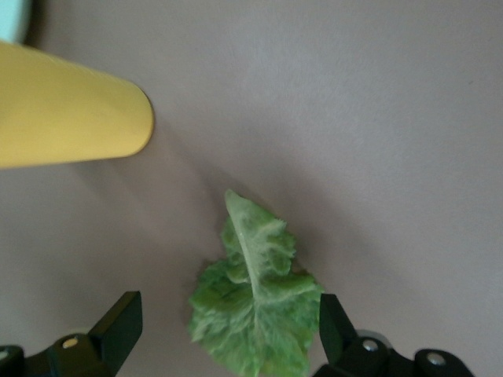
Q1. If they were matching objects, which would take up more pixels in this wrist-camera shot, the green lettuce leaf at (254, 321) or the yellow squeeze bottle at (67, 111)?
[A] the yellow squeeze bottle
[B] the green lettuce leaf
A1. [A] the yellow squeeze bottle

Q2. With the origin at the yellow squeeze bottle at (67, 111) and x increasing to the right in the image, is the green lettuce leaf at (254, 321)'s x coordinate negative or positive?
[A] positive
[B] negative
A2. [A] positive

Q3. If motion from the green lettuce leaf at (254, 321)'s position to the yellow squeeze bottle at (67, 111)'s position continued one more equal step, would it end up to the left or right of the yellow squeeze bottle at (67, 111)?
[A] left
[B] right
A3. [A] left

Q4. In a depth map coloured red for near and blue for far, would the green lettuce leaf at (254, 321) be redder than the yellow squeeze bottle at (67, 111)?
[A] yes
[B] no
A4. [B] no

